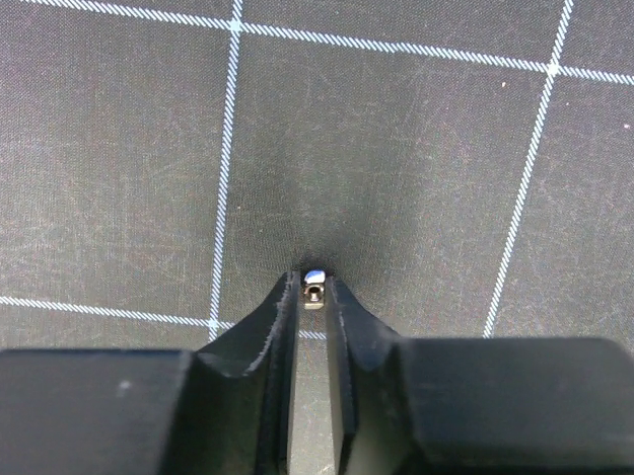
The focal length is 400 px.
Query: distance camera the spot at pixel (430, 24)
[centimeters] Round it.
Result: 13 cm.
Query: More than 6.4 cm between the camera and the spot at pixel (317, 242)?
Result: Yes.
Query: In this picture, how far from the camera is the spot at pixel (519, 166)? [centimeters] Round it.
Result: 14 cm.
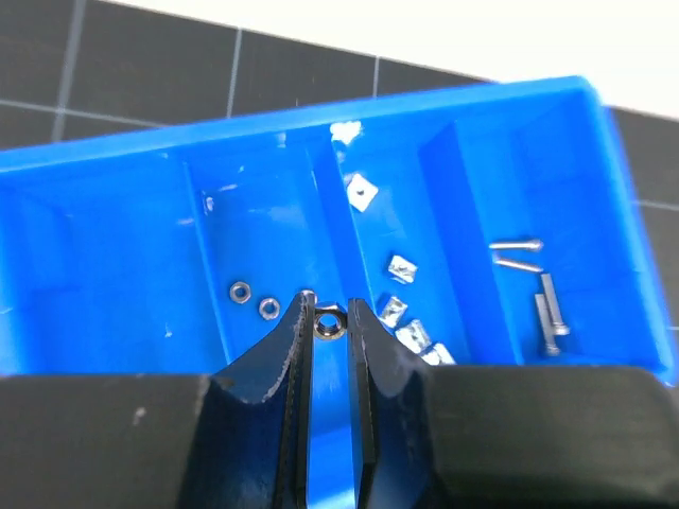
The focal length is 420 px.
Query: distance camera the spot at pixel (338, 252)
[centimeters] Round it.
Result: 28 cm.
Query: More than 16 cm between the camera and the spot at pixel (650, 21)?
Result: Yes.
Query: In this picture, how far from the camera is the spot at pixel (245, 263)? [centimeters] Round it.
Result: 28 cm.
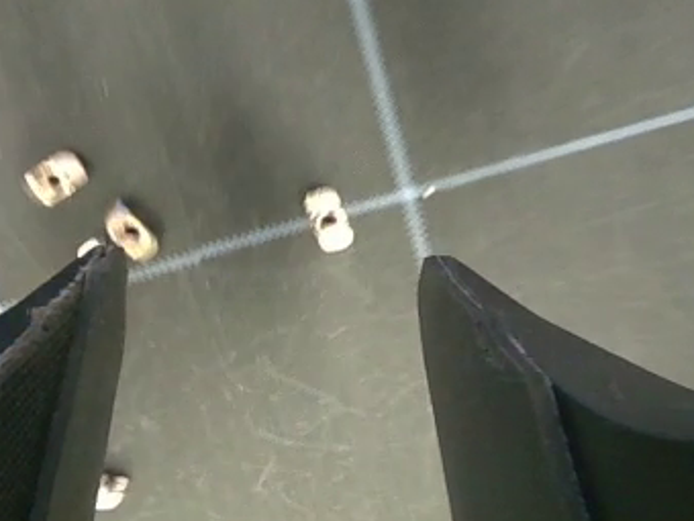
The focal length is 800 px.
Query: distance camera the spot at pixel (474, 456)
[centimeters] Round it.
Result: 11 cm.
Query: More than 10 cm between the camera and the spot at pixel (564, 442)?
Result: No.
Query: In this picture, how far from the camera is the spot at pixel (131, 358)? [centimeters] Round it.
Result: 21 cm.
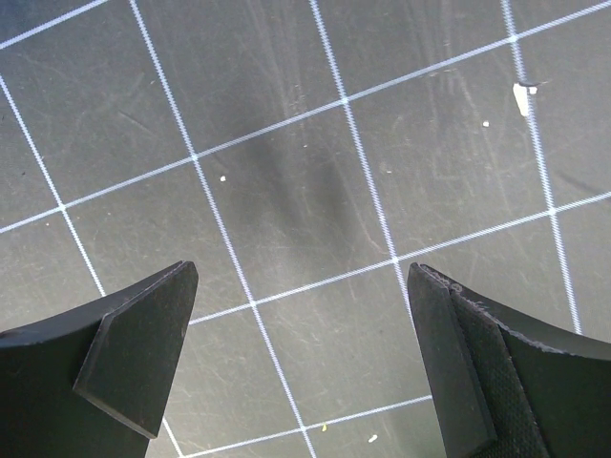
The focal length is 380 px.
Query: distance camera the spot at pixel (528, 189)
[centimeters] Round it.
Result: 24 cm.
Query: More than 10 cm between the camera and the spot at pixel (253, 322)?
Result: Yes.
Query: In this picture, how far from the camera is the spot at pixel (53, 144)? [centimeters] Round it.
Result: 25 cm.
